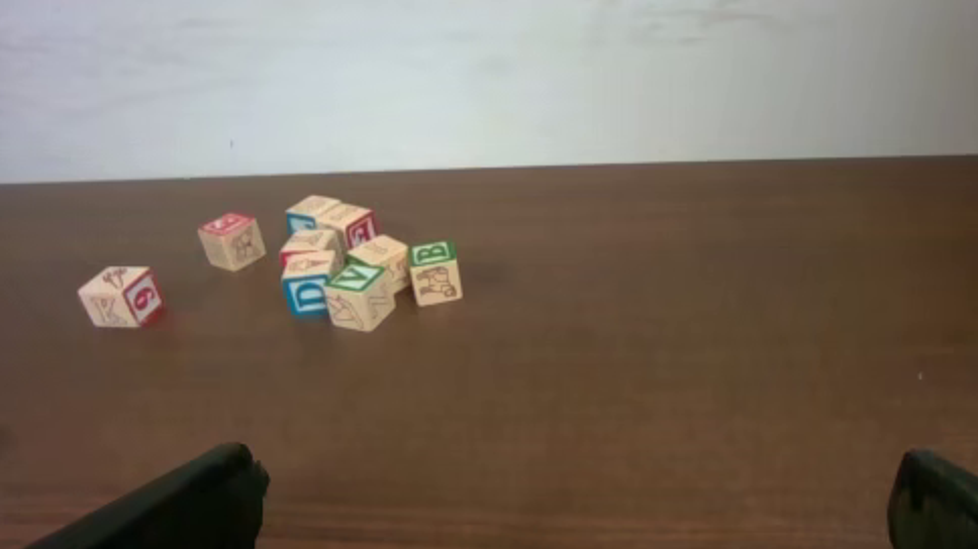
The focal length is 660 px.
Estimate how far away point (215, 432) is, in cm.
34.3
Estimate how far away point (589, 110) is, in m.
0.609
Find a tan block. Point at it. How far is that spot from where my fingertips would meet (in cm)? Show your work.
Where the fingertips would meet: pixel (570, 480), depth: about 9.5 cm
Tan block: pixel (382, 253), depth: about 43.9 cm
Forward = object depth - fingertip depth = 43.9 - 9.5 = 34.4 cm
Right of the fingertips: about -12.6 cm
Down from the fingertips: about -2.6 cm
Distance = sqrt(forward^2 + right^2 + down^2) = sqrt(34.4^2 + (-12.6)^2 + (-2.6)^2) = 36.7 cm
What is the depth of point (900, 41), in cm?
57.1
